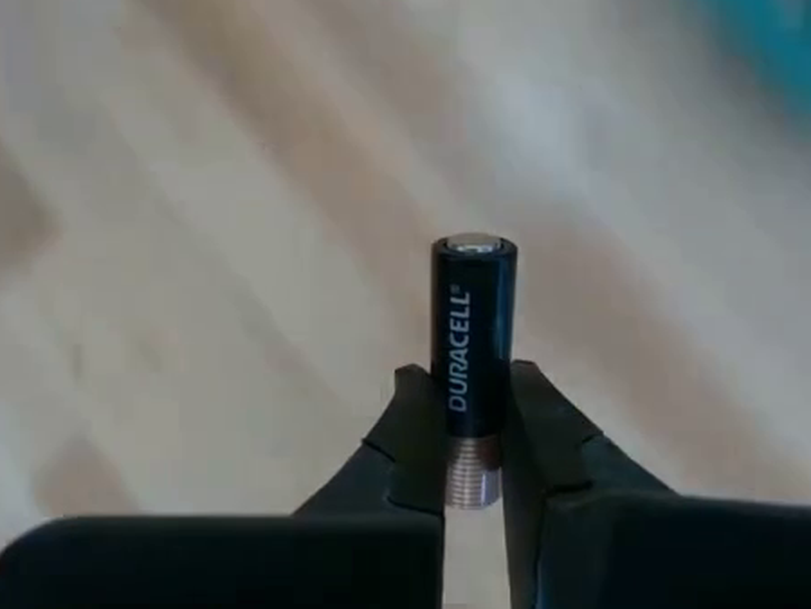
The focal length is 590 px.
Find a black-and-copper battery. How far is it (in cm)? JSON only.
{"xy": [474, 256], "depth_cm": 9.1}
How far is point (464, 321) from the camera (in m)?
0.093
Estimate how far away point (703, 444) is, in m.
0.221
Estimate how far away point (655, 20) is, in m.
0.220
